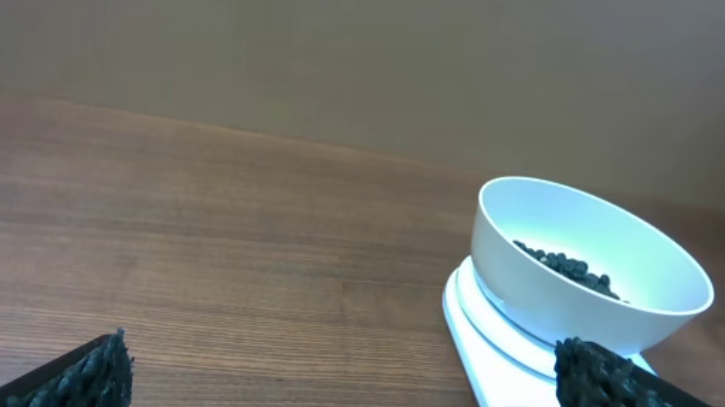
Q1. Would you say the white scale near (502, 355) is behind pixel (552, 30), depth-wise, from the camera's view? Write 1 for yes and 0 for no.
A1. 0

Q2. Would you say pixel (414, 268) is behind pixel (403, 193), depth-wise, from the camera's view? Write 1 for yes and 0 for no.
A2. 0

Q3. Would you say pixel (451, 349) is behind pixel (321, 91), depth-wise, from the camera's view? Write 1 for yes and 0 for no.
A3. 0

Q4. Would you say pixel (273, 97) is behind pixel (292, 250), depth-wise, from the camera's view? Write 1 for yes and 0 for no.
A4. 1

